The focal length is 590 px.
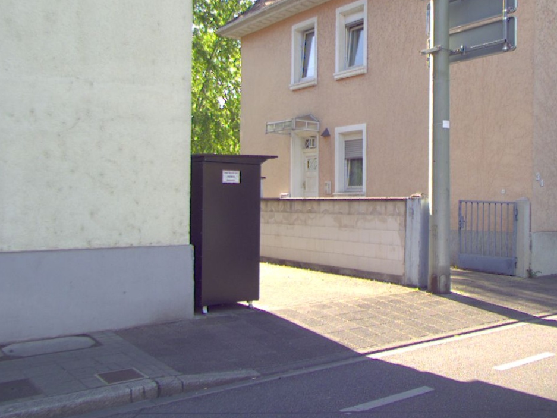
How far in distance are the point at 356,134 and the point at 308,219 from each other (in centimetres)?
495

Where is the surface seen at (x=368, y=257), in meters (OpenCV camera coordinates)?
(1.68, 0.87, 10.77)

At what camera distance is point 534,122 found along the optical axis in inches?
460

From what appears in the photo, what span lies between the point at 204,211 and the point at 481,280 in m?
5.73

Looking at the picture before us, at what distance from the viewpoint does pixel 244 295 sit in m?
7.87

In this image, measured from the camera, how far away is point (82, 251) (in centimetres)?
662

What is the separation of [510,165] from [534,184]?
0.66m

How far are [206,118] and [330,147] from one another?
12.2m

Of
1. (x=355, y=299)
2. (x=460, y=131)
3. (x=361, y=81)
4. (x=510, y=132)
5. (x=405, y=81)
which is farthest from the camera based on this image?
(x=361, y=81)

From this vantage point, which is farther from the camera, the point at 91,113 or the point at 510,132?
the point at 510,132

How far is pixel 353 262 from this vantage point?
11.1m

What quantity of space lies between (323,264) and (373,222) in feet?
5.47

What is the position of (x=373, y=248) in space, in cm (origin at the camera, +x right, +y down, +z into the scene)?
(174, 71, 1066)

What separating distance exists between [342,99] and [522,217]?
6730 mm

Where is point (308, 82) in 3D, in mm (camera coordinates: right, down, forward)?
(931, -3668, 17824)

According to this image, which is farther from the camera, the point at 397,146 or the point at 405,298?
the point at 397,146

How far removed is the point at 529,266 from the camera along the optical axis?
11562mm

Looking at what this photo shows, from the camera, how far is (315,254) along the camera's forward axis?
12104 mm

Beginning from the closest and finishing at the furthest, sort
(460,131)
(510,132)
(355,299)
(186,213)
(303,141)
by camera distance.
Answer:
1. (186,213)
2. (355,299)
3. (510,132)
4. (460,131)
5. (303,141)

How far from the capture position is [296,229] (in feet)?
41.4

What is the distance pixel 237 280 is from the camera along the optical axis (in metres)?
7.82

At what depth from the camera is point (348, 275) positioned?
10.7 metres
